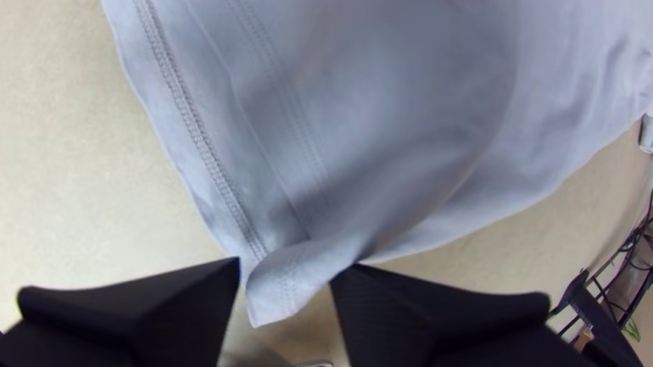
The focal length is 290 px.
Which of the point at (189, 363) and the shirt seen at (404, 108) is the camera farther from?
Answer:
the shirt seen at (404, 108)
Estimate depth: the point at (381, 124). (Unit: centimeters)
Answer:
10.8 centimeters
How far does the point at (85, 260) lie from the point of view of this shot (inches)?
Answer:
4.2 inches
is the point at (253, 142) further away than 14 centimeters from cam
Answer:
no
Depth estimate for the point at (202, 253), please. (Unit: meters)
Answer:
0.117 meters
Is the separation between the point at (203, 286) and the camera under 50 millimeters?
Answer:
no
